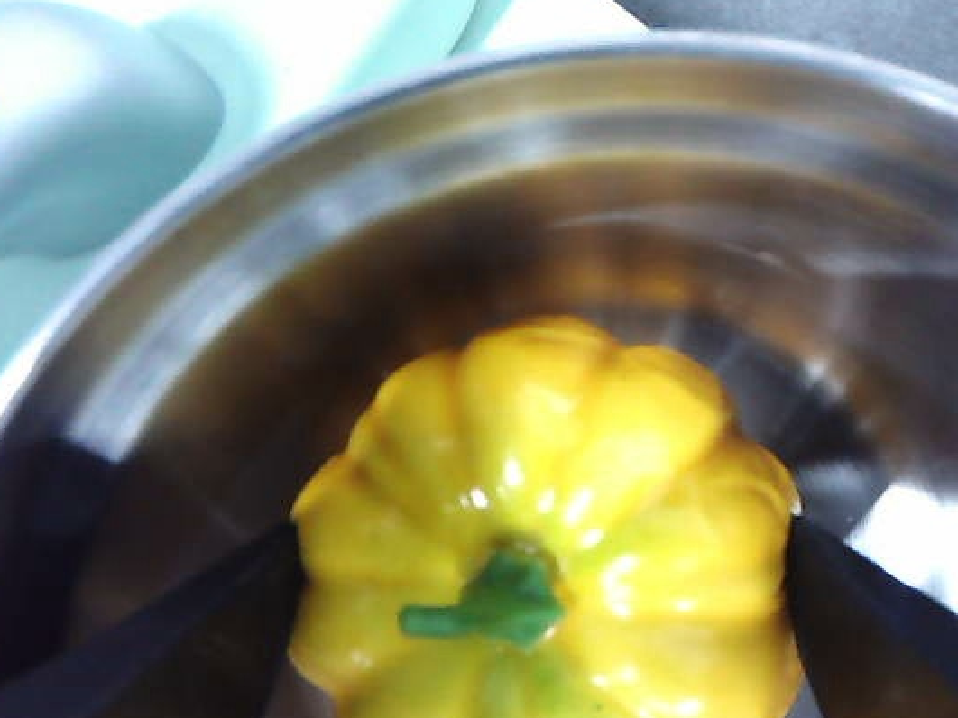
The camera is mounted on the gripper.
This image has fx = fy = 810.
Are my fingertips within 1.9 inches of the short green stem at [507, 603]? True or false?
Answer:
True.
